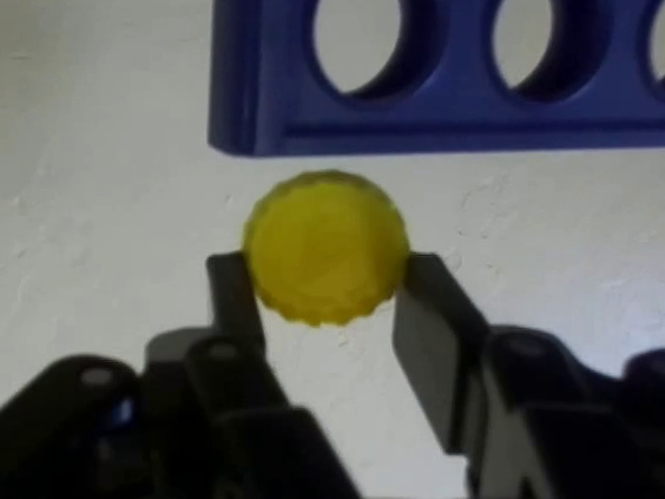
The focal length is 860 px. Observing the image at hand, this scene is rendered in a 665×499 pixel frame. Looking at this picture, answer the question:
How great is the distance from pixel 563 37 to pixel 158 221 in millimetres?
169

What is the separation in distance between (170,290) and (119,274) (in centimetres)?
2.3

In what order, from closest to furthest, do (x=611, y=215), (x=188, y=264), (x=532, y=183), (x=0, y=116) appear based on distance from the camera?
(x=0, y=116) → (x=188, y=264) → (x=532, y=183) → (x=611, y=215)

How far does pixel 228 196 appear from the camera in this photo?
323 mm

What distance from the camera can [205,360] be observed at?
123 mm

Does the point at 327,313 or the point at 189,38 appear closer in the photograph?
the point at 327,313

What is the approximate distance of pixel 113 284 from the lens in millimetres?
301

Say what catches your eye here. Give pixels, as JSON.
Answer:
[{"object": "yellow ring", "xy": [326, 247]}]

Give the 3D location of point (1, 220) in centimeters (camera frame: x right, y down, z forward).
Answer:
(-10.7, -0.9, 26.8)

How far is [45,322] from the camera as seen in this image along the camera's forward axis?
0.288m

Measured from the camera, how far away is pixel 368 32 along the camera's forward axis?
345 mm

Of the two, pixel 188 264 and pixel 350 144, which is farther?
pixel 188 264

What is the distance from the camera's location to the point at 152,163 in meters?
0.298

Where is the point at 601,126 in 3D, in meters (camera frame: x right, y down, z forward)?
(0.050, -0.024, 0.176)

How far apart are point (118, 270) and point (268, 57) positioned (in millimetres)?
178

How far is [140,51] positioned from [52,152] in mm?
46

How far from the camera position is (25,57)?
25.9cm

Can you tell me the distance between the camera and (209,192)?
0.317m
